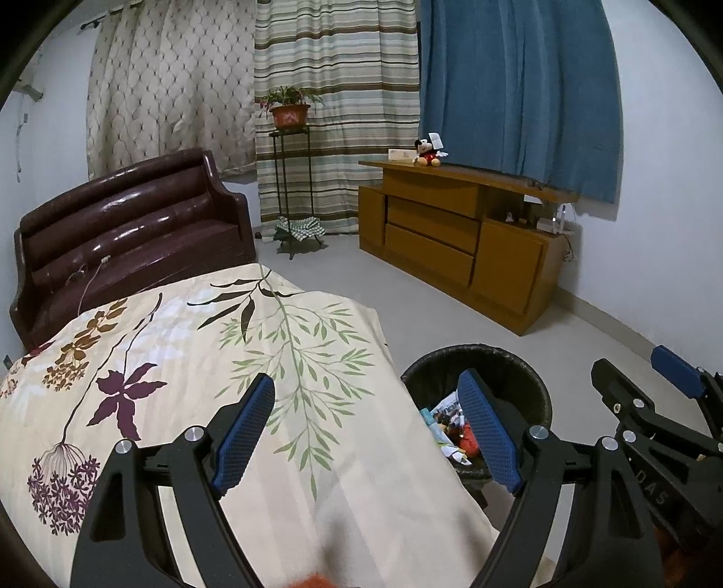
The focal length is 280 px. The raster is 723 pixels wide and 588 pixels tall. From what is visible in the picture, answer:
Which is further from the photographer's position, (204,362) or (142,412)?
(204,362)

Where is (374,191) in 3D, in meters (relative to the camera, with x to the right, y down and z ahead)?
(0.059, -0.737, 1.709)

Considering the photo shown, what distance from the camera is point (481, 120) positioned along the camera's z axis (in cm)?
137.8

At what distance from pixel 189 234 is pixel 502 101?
222.5 centimetres

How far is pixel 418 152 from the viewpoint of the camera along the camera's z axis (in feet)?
4.87

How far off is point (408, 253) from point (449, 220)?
402 millimetres

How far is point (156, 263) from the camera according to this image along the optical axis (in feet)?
4.28

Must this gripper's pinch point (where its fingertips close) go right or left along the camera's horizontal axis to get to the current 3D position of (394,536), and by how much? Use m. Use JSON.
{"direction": "right", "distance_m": 0.020}

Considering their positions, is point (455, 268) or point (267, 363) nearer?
point (267, 363)

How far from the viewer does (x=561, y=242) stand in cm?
107.3

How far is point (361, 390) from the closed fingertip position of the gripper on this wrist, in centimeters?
13.9

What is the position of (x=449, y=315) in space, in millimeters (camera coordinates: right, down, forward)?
(433, 58, 1389)

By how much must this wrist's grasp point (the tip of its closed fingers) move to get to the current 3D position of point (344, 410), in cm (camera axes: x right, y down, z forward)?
(-2.0, 6.2, 11.0)

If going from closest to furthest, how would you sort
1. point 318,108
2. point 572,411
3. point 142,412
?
point 142,412 < point 572,411 < point 318,108

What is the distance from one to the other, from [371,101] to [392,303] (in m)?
1.60

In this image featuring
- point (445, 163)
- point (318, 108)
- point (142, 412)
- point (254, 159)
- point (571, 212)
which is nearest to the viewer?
point (142, 412)

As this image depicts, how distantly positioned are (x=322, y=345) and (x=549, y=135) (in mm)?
1610

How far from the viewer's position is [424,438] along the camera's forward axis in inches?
8.48

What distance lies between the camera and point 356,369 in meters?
0.28

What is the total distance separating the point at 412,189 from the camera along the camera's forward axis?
1423 millimetres

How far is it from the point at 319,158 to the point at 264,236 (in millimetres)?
842

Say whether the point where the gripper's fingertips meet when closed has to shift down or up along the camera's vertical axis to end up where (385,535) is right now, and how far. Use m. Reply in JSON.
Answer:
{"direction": "down", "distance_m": 0.126}

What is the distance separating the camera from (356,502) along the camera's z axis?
0.17 metres

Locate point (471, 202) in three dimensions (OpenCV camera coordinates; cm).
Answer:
(48.5, -46.7, 115.0)

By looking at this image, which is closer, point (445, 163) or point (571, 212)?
point (571, 212)

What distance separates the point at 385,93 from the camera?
1723 millimetres

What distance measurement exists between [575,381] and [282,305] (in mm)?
1238
